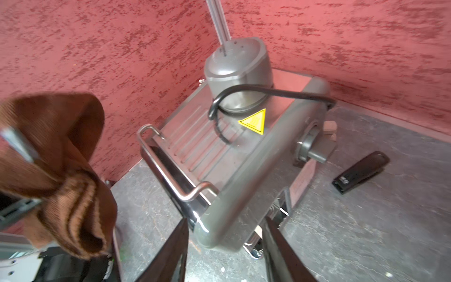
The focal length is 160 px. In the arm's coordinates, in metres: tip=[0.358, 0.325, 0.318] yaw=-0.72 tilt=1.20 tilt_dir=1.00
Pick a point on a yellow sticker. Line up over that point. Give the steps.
Yellow sticker: pixel (252, 122)
Where the gripper would land: (277, 267)
Error right in the picture ≈ 0.024 m, after correcting for the viewing angle (in raw pixels, the point is left of the landing spot)
Error up in the picture ≈ 0.100 m
Picture right, in the arm's axes = (cos(yaw), sin(yaw)) = (cos(-0.72), sin(-0.72)) = (0.752, -0.659)
Picture up, in the arm's axes = (-sin(yaw), cos(yaw)) = (0.659, 0.752)
Move = error right × picture right + error up × picture up = 0.024 × (0.752, -0.659) + 0.100 × (0.659, 0.752) = (0.084, 0.059) m
New position = tip + move = (0.358, 0.325) + (0.084, 0.059) = (0.442, 0.384) m
Length of the move = √(0.084² + 0.059²) = 0.103 m
Lined up before moving (within 0.02 m)? 0.103 ≥ 0.02, so no
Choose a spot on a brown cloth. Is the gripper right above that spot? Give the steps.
Brown cloth: pixel (60, 120)
Where the gripper would land: (277, 267)
Error right in the picture ≈ -0.136 m
Error up in the picture ≈ 0.079 m
Picture right, in the arm's axes = (cos(yaw), sin(yaw)) = (cos(-0.72), sin(-0.72)) = (0.752, -0.659)
Picture up, in the arm's axes = (-sin(yaw), cos(yaw)) = (0.659, 0.752)
Move = error right × picture right + error up × picture up = -0.136 × (0.752, -0.659) + 0.079 × (0.659, 0.752) = (-0.050, 0.149) m
New position = tip + move = (0.358, 0.325) + (-0.050, 0.149) = (0.308, 0.474) m
Length of the move = √((-0.050)² + 0.149²) = 0.157 m
Lined up (within 0.02 m)? 0.157 ≥ 0.02, so no
